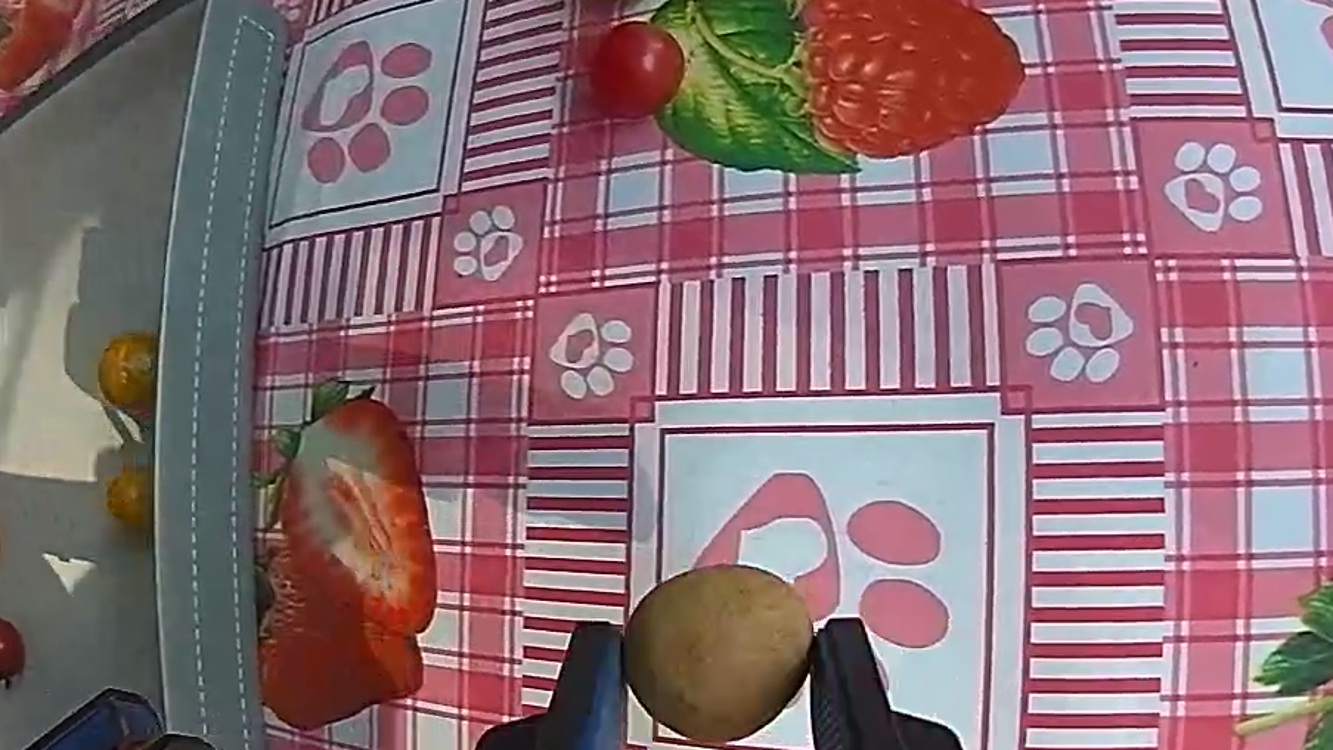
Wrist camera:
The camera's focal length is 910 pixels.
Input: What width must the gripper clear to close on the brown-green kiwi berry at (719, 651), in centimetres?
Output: 2.4 cm or so.
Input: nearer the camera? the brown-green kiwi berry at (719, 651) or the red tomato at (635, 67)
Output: Closer: the brown-green kiwi berry
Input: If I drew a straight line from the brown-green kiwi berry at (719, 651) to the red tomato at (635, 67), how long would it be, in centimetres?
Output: Straight line: 12.3 cm.
